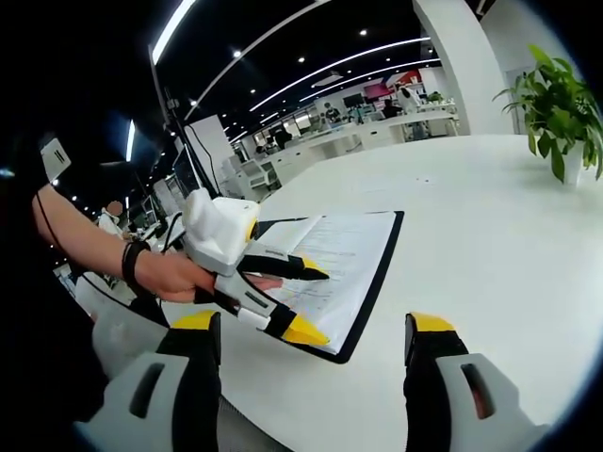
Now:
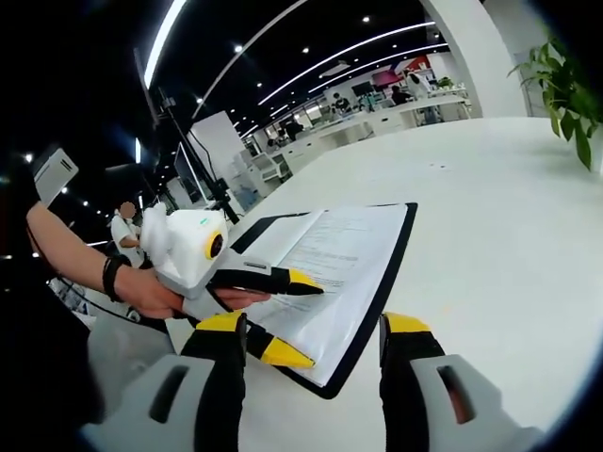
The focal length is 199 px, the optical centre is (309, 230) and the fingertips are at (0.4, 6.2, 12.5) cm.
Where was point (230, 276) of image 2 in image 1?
[254, 261]
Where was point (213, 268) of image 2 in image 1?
[243, 252]
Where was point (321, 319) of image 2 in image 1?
[329, 301]
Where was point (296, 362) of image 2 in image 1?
[315, 337]
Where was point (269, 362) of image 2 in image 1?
[289, 338]
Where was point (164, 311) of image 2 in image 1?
[187, 292]
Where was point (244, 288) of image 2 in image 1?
[261, 274]
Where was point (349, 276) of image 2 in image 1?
[349, 268]
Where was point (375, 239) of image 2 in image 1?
[369, 240]
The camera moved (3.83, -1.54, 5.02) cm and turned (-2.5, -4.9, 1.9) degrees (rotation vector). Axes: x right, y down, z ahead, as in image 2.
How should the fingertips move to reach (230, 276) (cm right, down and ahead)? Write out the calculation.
In image 1: (254, 261)
Lens distortion: too large to triangulate
Depth ≈ 20.3 cm
Right of the camera ≈ -8.7 cm
Down from the camera ≈ 5.1 cm
Offset = (right, down, depth) − fingertips = (-8.7, 5.1, 20.3) − (0.4, 6.2, 12.5) = (-9.1, -1.1, 7.8) cm
Between the fingers? no
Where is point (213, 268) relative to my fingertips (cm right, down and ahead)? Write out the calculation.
In image 1: (243, 252)
Lens distortion: too large to triangulate
Depth ≈ 17.4 cm
Right of the camera ≈ -9.3 cm
Down from the camera ≈ 3.7 cm
Offset = (right, down, depth) − fingertips = (-9.3, 3.7, 17.4) − (0.4, 6.2, 12.5) = (-9.7, -2.5, 4.9) cm
Between the fingers? no
